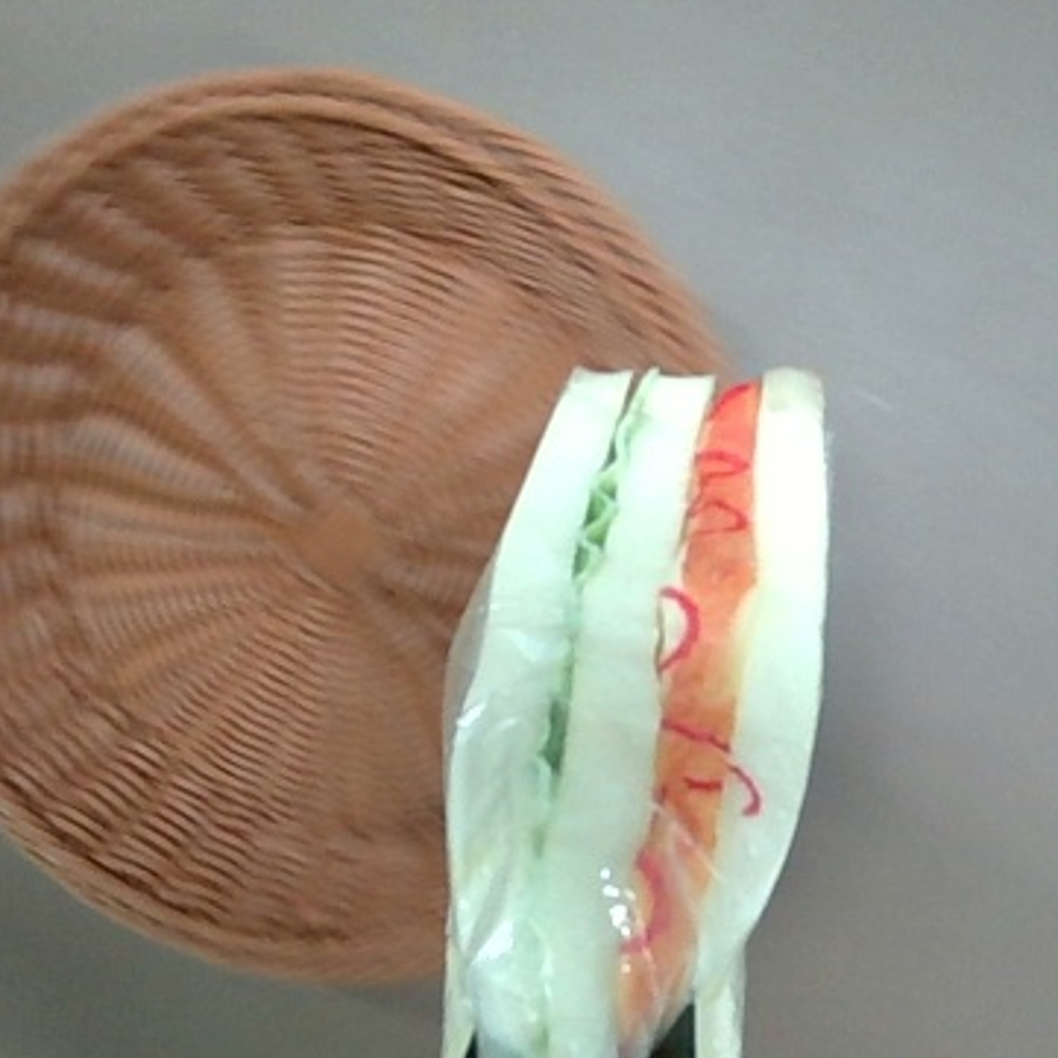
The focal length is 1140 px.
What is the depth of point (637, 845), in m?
0.138
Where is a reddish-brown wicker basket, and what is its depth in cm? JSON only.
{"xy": [230, 370], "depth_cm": 39.7}
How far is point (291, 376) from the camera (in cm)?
39.6
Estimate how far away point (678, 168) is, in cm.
38.8
